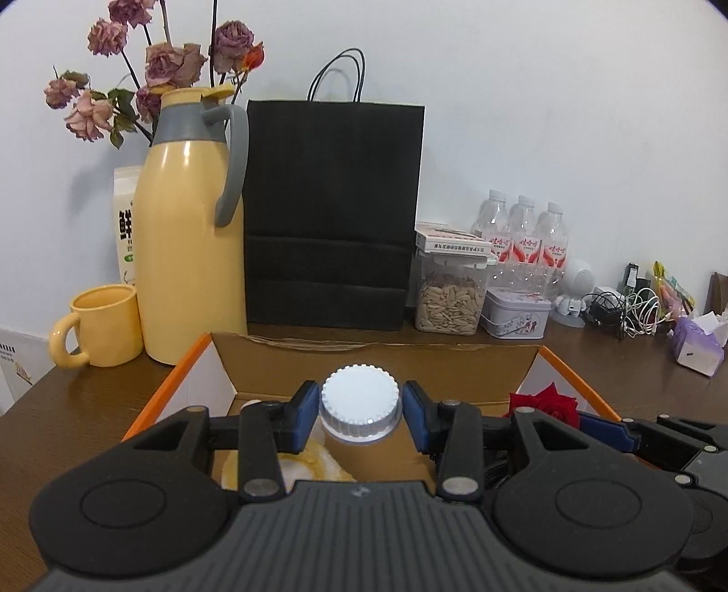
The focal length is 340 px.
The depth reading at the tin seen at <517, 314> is forty-nine centimetres.
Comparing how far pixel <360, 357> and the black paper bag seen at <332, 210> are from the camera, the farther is the black paper bag seen at <332, 210>.
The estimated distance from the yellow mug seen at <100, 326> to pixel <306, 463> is thirty-two centimetres.
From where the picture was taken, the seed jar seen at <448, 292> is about forty-eight centimetres away.
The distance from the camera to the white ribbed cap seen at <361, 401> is fourteen centimetres.
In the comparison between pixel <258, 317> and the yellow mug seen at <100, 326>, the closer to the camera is the yellow mug seen at <100, 326>.
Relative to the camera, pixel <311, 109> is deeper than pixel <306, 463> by twenty-seven centimetres.
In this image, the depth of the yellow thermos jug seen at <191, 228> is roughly thirty-one centimetres.
